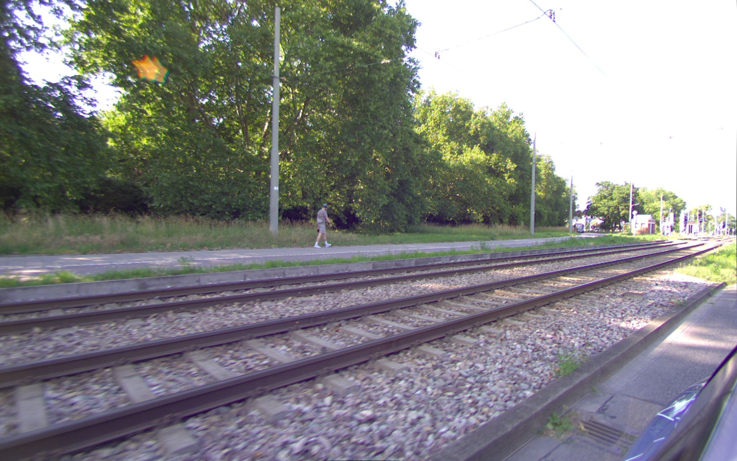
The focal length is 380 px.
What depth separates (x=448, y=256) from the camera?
13.8m

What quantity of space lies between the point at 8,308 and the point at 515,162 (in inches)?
2758

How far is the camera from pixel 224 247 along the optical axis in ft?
43.1

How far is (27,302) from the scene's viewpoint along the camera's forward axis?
5444 mm

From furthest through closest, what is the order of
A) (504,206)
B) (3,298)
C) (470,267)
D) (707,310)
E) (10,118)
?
(504,206), (10,118), (470,267), (707,310), (3,298)

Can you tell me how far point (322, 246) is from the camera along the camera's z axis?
15635 mm

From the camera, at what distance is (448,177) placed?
174 ft

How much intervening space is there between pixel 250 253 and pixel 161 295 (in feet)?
17.9

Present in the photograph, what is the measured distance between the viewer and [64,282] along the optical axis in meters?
6.43

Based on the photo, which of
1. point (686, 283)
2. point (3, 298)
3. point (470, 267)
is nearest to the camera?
point (3, 298)

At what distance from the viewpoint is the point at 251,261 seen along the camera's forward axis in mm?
9302

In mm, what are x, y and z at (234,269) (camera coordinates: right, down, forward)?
(-2894, 948, 8565)

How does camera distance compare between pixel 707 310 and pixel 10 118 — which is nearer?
pixel 707 310

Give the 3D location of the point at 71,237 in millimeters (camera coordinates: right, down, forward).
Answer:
(-8496, 333, 11095)

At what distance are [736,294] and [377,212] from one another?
19.4m

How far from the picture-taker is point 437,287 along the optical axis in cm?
814

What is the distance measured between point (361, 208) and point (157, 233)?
47.8 ft

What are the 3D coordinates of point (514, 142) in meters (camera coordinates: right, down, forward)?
(22.89, -12.11, 57.57)

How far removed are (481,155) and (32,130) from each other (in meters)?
45.9

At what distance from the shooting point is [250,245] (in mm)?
13905

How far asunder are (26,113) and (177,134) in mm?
5915

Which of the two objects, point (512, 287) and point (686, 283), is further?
point (686, 283)
